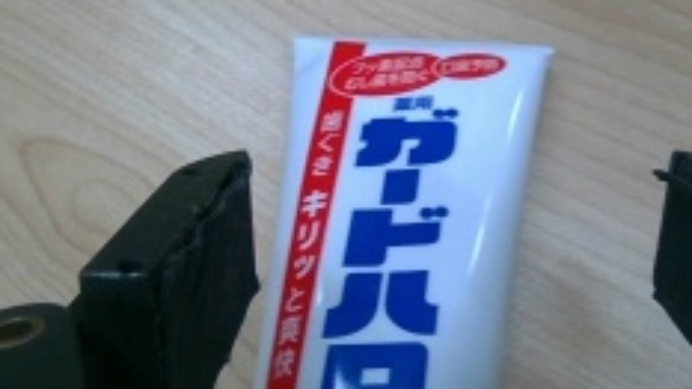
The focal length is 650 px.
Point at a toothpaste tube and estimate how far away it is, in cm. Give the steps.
Position in the image: (411, 111)
Edge pixels: (276, 262), (506, 292)
Apparent span = √((506 - 276)² + (292 - 262)²) = 232 px
Actual span ≈ 4.4 cm
Distance from the camera = focal length × actual span / apparent span = 650 × 4.4 / 232 = 12.3 cm
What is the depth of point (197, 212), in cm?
7.9
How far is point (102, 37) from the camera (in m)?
0.171
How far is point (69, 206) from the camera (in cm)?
15.5
